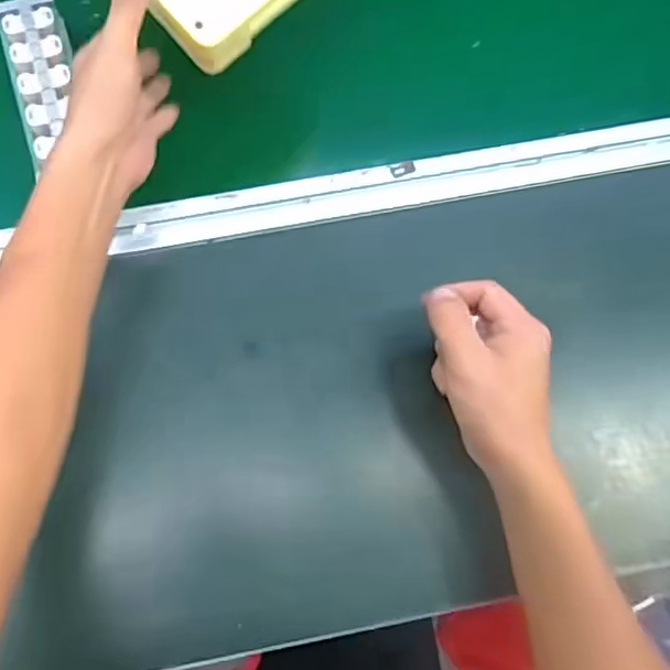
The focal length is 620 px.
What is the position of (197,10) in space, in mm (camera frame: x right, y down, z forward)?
(-94, -217, 392)

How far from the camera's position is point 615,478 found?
0.537 meters

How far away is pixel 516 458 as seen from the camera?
422 millimetres

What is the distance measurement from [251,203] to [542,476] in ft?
0.956

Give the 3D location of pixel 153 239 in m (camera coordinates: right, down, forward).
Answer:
(-0.152, -0.080, 0.486)

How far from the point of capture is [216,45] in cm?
40.0

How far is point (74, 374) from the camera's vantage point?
331mm

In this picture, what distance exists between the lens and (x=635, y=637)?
15.95 inches

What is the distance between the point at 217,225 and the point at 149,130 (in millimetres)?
104

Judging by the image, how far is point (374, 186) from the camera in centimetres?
54.5

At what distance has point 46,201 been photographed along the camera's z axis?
0.321 meters

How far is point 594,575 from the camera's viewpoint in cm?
41.5

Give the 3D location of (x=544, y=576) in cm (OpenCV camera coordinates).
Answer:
(11.7, 14.3, 42.3)

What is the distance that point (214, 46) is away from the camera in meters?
0.399
